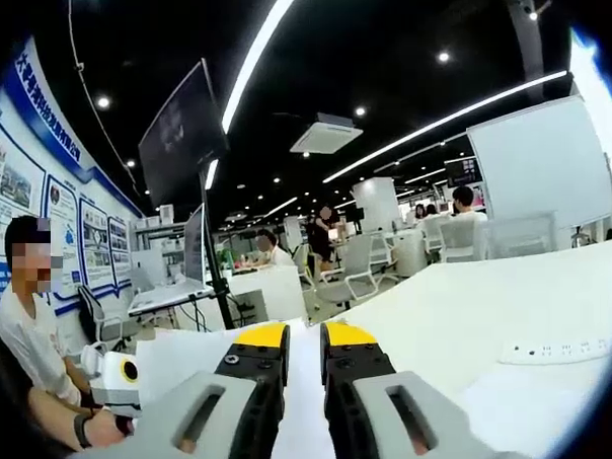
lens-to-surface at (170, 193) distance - 0.71 m
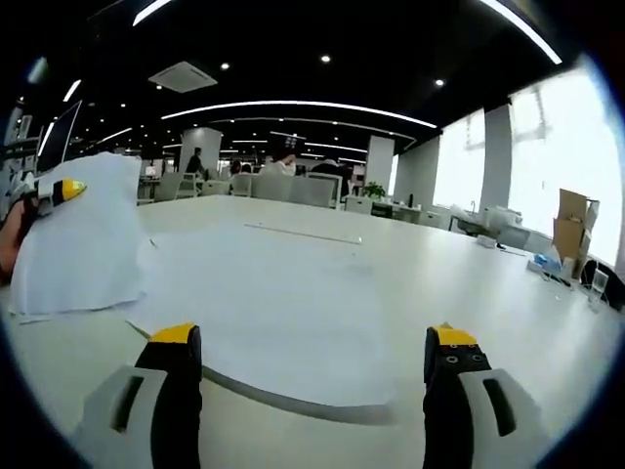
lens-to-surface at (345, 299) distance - 0.21 m
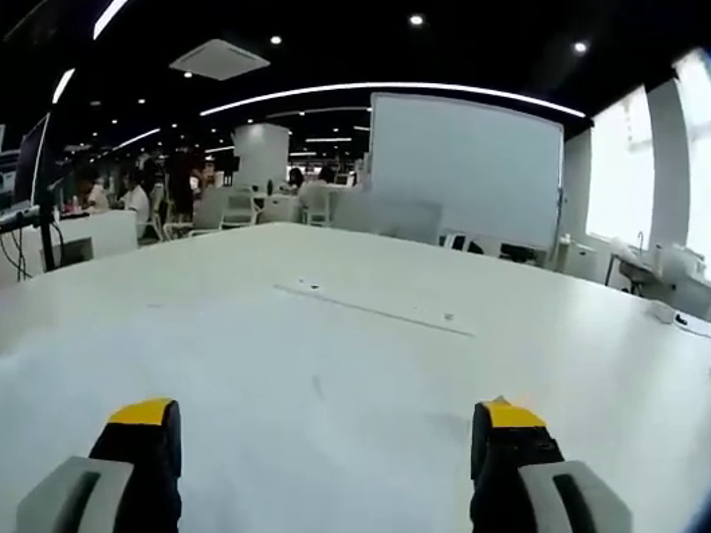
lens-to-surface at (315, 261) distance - 0.60 m
